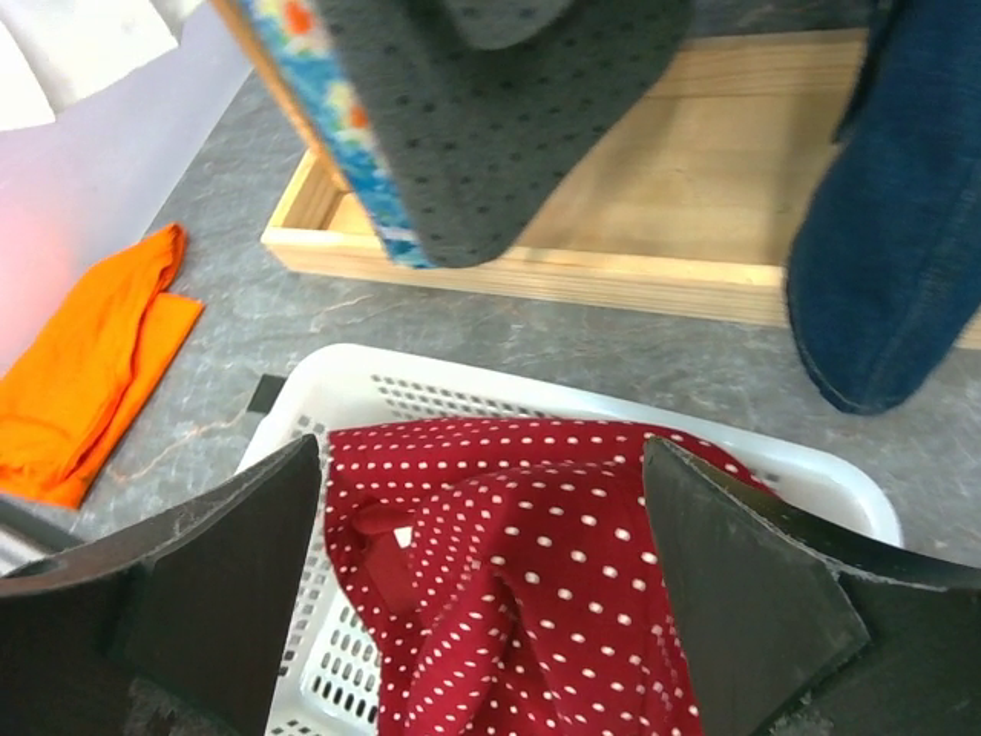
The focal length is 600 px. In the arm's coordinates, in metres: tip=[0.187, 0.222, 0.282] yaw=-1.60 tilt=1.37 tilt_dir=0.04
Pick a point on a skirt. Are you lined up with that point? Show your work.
Skirt: pixel (551, 583)
Where the gripper would land, going straight down: (572, 545)
Error right in the picture: about -0.011 m
Error up in the picture: about -0.014 m
Picture right, in the arm's axes = (cos(yaw), sin(yaw)) = (cos(-1.60), sin(-1.60)) = (-0.029, -1.000)
Picture up, in the arm's axes = (-sin(yaw), cos(yaw)) = (1.000, -0.029)
Move = error right * picture right + error up * picture up = -0.011 * (-0.029, -1.000) + (-0.014) * (1.000, -0.029) = (-0.014, 0.011) m
New position = tip + move = (0.187, 0.222) + (-0.014, 0.011) = (0.173, 0.233) m
Distance to move = sqrt((-0.014)^2 + 0.011^2) = 0.018 m
Lined up (within 0.02 m)? 0.018 < 0.02, so yes
